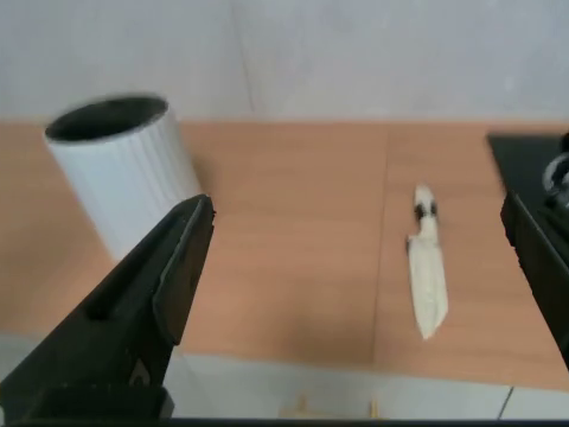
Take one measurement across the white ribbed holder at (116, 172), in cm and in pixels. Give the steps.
True size ≈ 13.3 cm
Endpoints: (77, 195), (178, 136)
Apparent size = √((178 - 77)² + (195 - 136)²) = 117 px
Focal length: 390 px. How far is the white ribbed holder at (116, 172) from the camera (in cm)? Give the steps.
Distance = focal length × true size / apparent size = 390 × 13.3 / 117 = 44.3 cm
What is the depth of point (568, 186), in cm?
61.8
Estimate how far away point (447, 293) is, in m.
0.479
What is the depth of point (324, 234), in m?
0.578
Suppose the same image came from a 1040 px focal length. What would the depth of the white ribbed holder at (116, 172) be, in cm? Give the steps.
Distance = focal length × true size / apparent size = 1040 × 13.3 / 117 = 118.2 cm
